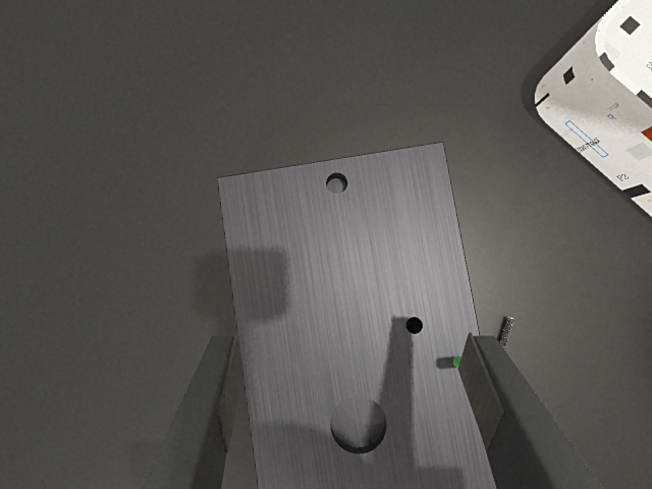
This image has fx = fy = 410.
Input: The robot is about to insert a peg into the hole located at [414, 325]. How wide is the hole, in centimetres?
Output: Roughly 0.7 centimetres.
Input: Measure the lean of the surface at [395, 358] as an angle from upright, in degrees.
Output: Roughly 90°.
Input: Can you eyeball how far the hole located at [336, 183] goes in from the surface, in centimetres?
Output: Roughly 1.0 centimetres.
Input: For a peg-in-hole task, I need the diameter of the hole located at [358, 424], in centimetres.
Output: Roughly 2.2 centimetres.
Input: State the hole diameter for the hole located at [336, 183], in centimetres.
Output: Roughly 0.9 centimetres.
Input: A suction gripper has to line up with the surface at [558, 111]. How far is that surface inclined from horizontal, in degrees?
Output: Roughly 90°.
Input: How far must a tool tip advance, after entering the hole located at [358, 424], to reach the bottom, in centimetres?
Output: Roughly 0.7 centimetres.
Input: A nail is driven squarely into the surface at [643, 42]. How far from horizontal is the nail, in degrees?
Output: Roughly 90°.
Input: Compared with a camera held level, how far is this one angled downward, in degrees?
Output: Roughly 84°.
